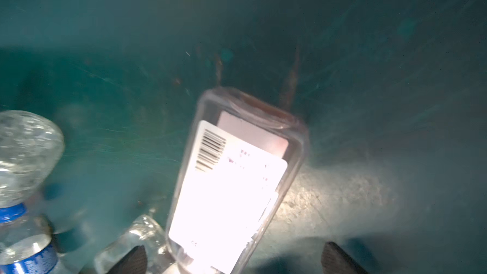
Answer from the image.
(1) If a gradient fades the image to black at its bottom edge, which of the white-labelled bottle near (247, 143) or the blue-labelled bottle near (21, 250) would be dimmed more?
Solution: the blue-labelled bottle
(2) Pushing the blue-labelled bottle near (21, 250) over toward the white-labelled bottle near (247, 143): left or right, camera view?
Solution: right
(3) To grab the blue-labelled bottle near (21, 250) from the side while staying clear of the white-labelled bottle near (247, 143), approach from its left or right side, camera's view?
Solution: left
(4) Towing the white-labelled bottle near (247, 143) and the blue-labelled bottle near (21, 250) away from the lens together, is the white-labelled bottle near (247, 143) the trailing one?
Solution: yes
